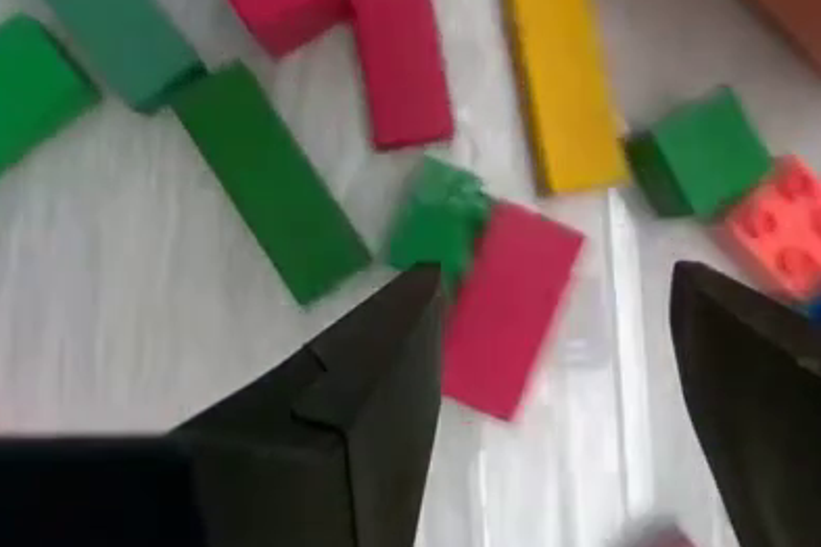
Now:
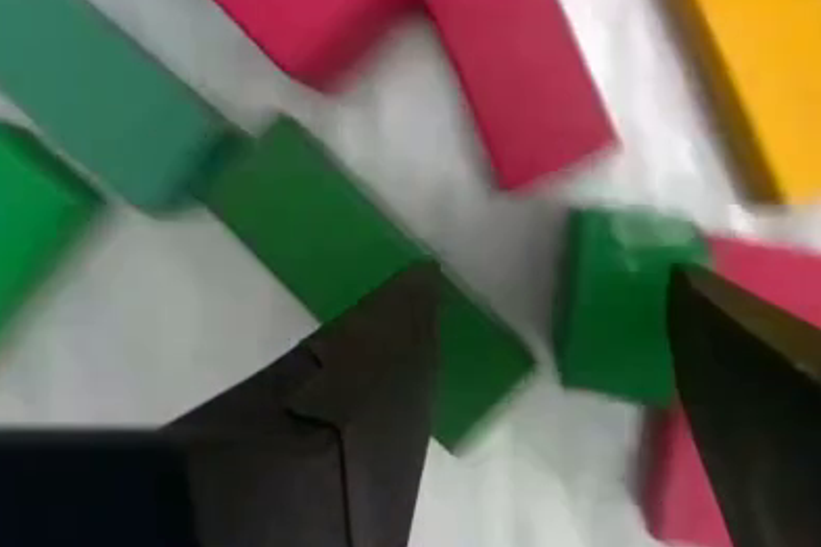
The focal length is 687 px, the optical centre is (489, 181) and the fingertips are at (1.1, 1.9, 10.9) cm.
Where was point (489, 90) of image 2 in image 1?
[381, 80]
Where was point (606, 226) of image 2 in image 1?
[437, 182]
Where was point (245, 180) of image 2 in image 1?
[205, 101]
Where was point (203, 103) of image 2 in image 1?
[186, 44]
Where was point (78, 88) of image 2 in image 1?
[103, 13]
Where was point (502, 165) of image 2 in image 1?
[378, 129]
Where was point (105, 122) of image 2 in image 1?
[117, 40]
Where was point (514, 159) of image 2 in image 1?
[387, 127]
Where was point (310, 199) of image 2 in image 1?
[247, 121]
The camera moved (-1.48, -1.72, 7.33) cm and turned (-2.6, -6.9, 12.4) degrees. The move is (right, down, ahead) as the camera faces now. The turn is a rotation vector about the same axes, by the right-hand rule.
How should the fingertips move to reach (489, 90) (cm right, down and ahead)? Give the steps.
Same point in image 1: (381, 80)
Lens distortion: small
With the camera's turn undone = (381, 80) rotated by (2.6, 6.9, -12.4) degrees = (441, 66)
Parallax in x = 441 - 489 = -48 px
Pixels from centre = 441 - 489 = -48 px
Depth = (focal length * move right - pixels from centre * move ahead) / parallax = (687 * (-1.48) - (-48) * 7.33) / (-48) = (-1016.76 - (-351.84)) / (-48) = -664.92 / (-48) = 13.9 cm
Right of the camera = (x - centre x) * depth / focal length = (489 - 489) * 13.9 / 687 = 0.0 cm
Down from the camera = (y - centre y) * depth / focal length = (90 - 181) * 13.9 / 687 = -1.8 cm
Offset = (right, down, depth) - fingertips = (0.0, -1.8, 13.9) - (1.1, 1.9, 10.9) = (-1.1, -3.7, 3.0) cm
If I closed now, would that point be between the fingertips? no
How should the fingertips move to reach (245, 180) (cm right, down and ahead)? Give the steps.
Same point in image 1: (205, 101)
Lens distortion: small
With the camera's turn undone = (205, 101) rotated by (2.6, 6.9, -12.4) degrees = (283, 125)
Parallax in y = 125 - 180 = -55 px
Pixels from centre = 125 - 181 = -56 px
Depth = (focal length * move down - pixels from centre * move ahead) / parallax = (687 * (-1.72) - (-56) * 7.33) / (-55) = (-1181.64 - (-410.48)) / (-55) = -771.16 / (-55) = 14.0 cm
Right of the camera = (x - centre x) * depth / focal length = (245 - 489) * 14.0 / 687 = -5.0 cm
Down from the camera = (y - centre y) * depth / focal length = (180 - 181) * 14.0 / 687 = 0.0 cm
Offset = (right, down, depth) - fingertips = (-5.0, 0.0, 14.0) - (1.1, 1.9, 10.9) = (-6.1, -1.9, 3.1) cm
If I closed now, would that point be between the fingertips? no
